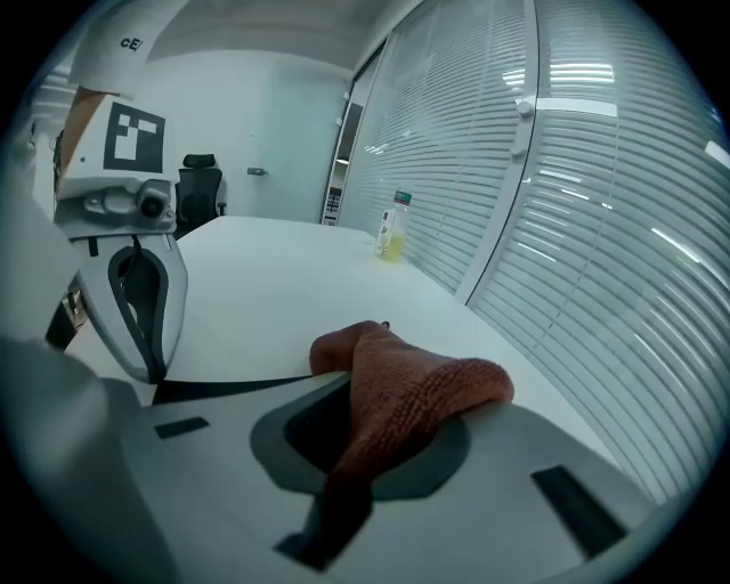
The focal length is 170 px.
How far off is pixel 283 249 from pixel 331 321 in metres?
0.249

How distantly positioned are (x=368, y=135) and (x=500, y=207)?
0.933m

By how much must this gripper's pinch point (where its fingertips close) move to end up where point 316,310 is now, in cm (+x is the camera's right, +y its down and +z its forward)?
(-5.6, -2.5, 10.6)

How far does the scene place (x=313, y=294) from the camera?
9.51 inches

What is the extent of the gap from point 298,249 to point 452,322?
355 millimetres

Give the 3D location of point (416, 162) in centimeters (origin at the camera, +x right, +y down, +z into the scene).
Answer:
(17.2, -43.0, 49.5)

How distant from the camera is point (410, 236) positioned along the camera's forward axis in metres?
0.546

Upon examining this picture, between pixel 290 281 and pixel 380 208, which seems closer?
pixel 290 281

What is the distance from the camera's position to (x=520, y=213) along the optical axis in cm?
24.8

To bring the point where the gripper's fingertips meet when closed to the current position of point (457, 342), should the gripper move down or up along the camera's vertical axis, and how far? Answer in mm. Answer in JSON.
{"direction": "down", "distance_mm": 23}

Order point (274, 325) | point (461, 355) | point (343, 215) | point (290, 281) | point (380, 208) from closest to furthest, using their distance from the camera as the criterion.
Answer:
point (274, 325)
point (461, 355)
point (290, 281)
point (380, 208)
point (343, 215)

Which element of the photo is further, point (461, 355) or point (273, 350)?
point (461, 355)

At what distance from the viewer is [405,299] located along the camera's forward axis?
294 millimetres

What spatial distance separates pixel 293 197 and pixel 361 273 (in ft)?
6.139

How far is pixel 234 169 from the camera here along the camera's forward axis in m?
1.328

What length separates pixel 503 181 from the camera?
0.801ft

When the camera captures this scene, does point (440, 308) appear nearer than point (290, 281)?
No

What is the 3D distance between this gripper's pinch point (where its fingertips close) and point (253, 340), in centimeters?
11.2

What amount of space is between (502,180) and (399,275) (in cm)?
31.0

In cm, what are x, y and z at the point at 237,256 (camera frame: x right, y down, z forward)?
(-24.7, -6.4, 28.4)

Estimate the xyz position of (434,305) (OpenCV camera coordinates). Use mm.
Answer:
(124, 29, 302)

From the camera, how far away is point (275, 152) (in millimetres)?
1393

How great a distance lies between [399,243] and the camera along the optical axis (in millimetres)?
445

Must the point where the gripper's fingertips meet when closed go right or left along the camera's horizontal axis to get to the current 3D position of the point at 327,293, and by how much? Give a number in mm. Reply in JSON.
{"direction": "left", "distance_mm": 50}

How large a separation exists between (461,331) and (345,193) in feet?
3.856

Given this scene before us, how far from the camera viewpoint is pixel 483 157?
11.70 inches

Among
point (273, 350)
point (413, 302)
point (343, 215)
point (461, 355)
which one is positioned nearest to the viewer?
point (273, 350)
